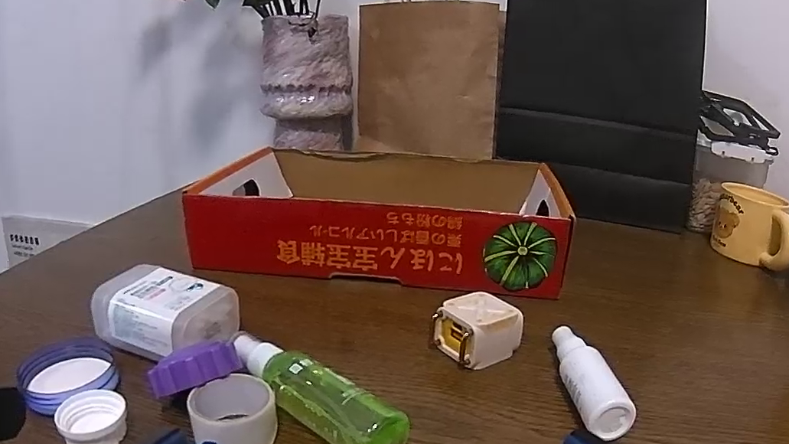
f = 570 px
**Which object has the smaller footprint in reality, the white cap at (90, 419) or the beige cube at (479, 329)?**
The white cap.

**The beige cube at (479, 329) won't move. To reach it, does the red cardboard box at (376, 245) go up or down in the image?**
Down.

**With respect to the white spray bottle at (594, 383), is the purple cap at (193, 360) on the right or the left as seen in the photo?**
Left.

**Against the red cardboard box at (376, 245), is the green bottle at (337, 406) nearer to or farther from the camera? Reply closer or farther.**
Closer.

**right or left: where does the purple cap at (193, 360) have to go to get to the blue-rimmed lid?**
Left.

